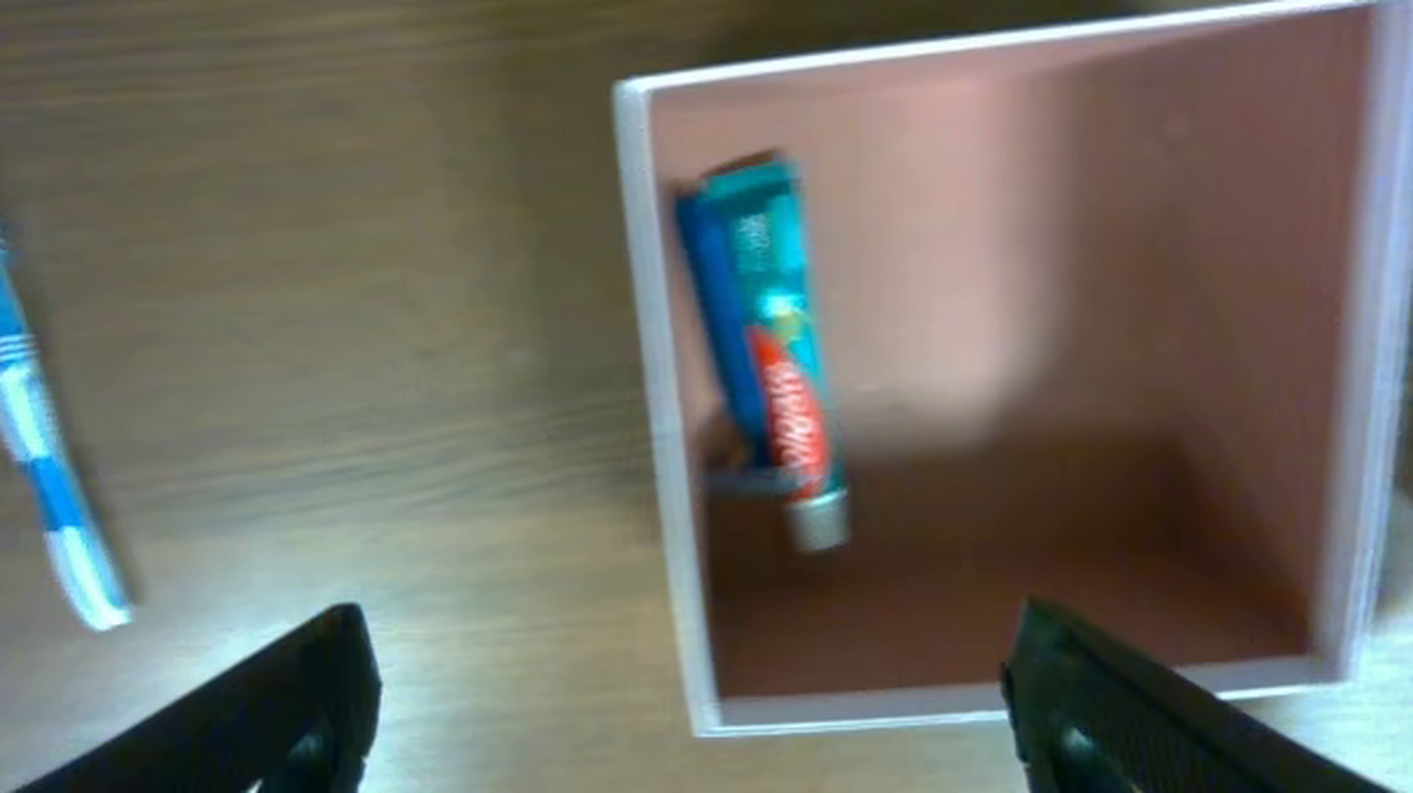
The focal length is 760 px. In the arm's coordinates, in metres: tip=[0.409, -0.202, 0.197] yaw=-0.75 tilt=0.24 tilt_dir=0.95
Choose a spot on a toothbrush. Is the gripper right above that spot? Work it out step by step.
Toothbrush: at (19, 403)
Spot straight below the gripper: (715, 350)
Gap right in the image: about -0.281 m
Gap up in the image: about -0.025 m
Image right, in the arm's axes = (cos(yaw), sin(yaw)) = (cos(-0.75), sin(-0.75)) = (0.732, -0.682)
Image up, in the arm's axes = (-sin(yaw), cos(yaw)) = (0.682, 0.732)
Move = gap right * image right + gap up * image up = -0.281 * (0.732, -0.682) + (-0.025) * (0.682, 0.732) = (-0.223, 0.173) m
Target = tip + move = (0.409, -0.202) + (-0.223, 0.173) = (0.186, -0.029) m
Length of the move = sqrt((-0.223)^2 + 0.173^2) = 0.282 m
Lined up (within 0.02 m)? 0.282 >= 0.02, so no
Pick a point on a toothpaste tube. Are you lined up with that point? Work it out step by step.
Toothpaste tube: at (752, 192)
Spot straight below the gripper: (715, 350)
Gap right in the image: about 0.013 m
Gap up in the image: about 0.058 m
Image right, in the arm's axes = (cos(yaw), sin(yaw)) = (cos(-0.75), sin(-0.75)) = (0.732, -0.682)
Image up, in the arm's axes = (-sin(yaw), cos(yaw)) = (0.682, 0.732)
Move = gap right * image right + gap up * image up = 0.013 * (0.732, -0.682) + 0.058 * (0.682, 0.732) = (0.049, 0.034) m
Target = tip + move = (0.409, -0.202) + (0.049, 0.034) = (0.458, -0.168) m
Length of the move = sqrt(0.049^2 + 0.034^2) = 0.060 m
Lined up (within 0.02 m)? 0.060 >= 0.02, so no
